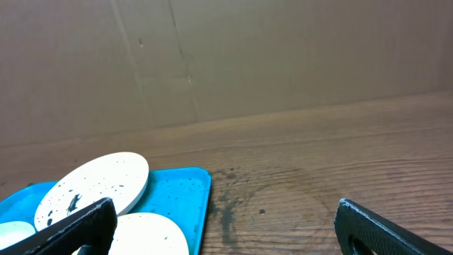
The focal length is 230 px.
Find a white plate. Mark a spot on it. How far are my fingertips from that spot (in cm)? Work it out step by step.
Where the fingertips would meet: at (223, 210), depth ≈ 9.5 cm
White plate: at (112, 177), depth ≈ 43.7 cm
Forward = object depth - fingertip depth = 43.7 - 9.5 = 34.2 cm
Right of the fingertips ≈ -21.5 cm
Down from the fingertips ≈ 6.3 cm
Distance = √(forward² + right² + down²) = √(34.2² + (-21.5)² + 6.3²) = 40.9 cm
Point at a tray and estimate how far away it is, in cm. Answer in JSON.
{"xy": [175, 197], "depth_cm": 37.6}
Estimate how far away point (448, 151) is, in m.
0.36
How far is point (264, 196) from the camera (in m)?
0.35
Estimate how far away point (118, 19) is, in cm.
55.9
